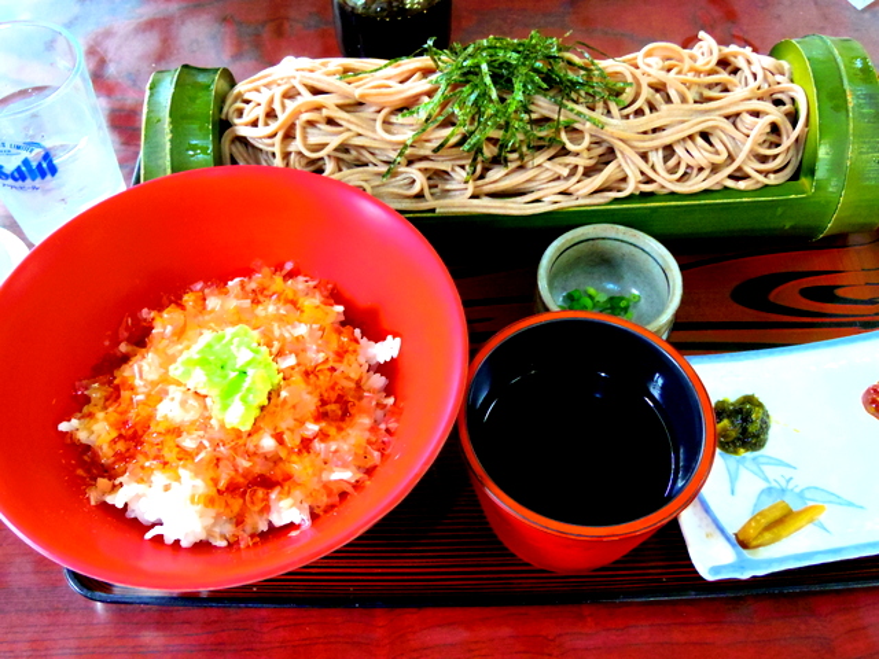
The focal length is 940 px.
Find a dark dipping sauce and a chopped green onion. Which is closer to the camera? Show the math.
Dark dipping sauce: at (574, 448), depth ≈ 30.1 cm
Chopped green onion: at (599, 302), depth ≈ 35.7 cm
Comparison: 30.1 < 35.7
Answer: dark dipping sauce
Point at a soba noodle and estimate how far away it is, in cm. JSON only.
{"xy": [589, 161], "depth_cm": 39.1}
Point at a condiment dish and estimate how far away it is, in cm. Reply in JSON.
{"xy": [613, 272], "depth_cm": 38.3}
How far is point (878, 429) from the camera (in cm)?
33.6
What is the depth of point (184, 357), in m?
0.301
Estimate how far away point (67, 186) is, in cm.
38.2
